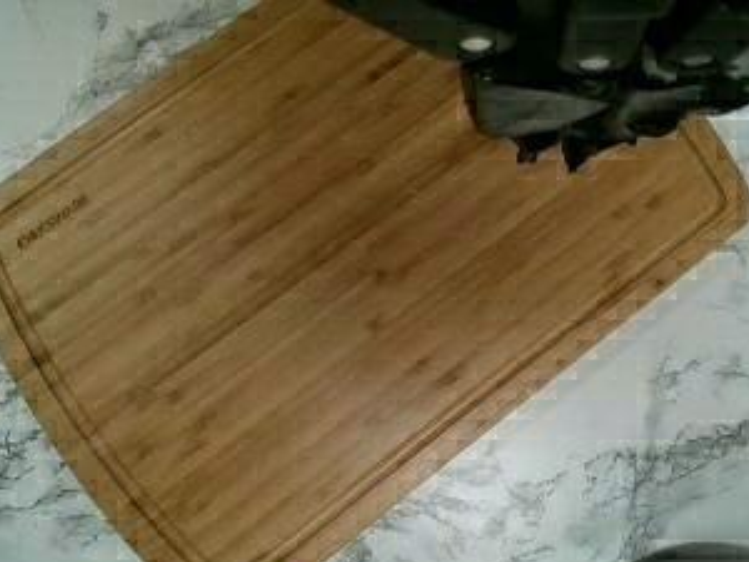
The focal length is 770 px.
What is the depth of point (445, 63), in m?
0.48
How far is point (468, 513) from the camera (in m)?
0.45
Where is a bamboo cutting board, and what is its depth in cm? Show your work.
Pixel: (315, 288)
Endpoints: (192, 50), (490, 423)
Size in the image = √((490 − 192)² + (423 − 50)²) = 477 px
Real size ≈ 29.2 cm
Distance from the camera = focal length × real size / size in the image = 770 × 29.2 / 477 = 47.1 cm
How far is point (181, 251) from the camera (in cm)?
45.8
